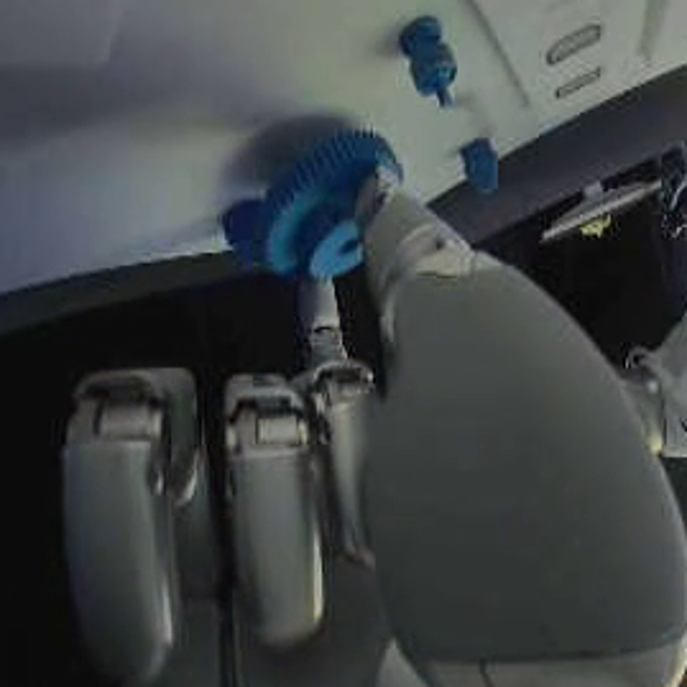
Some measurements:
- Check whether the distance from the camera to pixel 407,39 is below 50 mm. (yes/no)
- No
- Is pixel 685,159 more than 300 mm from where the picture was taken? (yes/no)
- Yes
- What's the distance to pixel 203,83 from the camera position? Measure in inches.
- Its depth is about 3.2 in.
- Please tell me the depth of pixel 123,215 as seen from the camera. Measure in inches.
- Maybe 4.8 in.
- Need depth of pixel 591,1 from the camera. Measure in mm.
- Maybe 75 mm.
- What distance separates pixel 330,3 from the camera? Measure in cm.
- Estimated at 7.1 cm.
